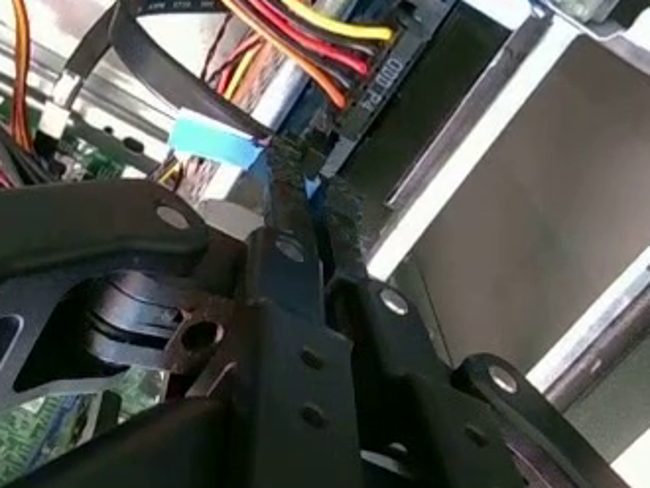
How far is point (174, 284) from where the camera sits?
0.11 metres

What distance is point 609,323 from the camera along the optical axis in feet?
0.55

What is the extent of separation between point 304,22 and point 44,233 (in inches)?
2.97

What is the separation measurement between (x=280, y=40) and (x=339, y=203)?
34 mm

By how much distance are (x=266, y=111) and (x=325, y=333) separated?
0.08m

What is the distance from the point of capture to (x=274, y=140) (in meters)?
0.16

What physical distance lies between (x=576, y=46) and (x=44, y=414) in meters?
0.28

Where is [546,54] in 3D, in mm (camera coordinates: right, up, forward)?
(42, 36, 154)

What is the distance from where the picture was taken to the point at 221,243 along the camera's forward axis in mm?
120

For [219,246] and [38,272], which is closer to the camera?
[38,272]

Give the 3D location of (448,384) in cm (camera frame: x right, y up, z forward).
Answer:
(1.7, -2.0, 11.2)

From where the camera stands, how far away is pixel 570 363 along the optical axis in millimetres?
172

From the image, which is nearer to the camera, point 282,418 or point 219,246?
point 282,418

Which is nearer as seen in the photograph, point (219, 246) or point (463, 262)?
point (219, 246)

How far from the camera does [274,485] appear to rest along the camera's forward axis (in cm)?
7.0

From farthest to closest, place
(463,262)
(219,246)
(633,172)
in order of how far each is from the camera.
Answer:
1. (463,262)
2. (633,172)
3. (219,246)

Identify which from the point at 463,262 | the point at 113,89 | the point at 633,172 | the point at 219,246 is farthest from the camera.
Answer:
the point at 113,89

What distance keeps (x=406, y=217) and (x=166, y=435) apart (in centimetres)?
9.9

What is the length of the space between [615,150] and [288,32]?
0.382 ft

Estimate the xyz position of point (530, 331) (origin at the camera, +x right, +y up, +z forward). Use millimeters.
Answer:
(56, -24, 224)

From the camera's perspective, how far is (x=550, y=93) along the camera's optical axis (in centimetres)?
28.1

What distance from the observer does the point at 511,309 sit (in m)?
0.24

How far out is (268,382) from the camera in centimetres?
8.4
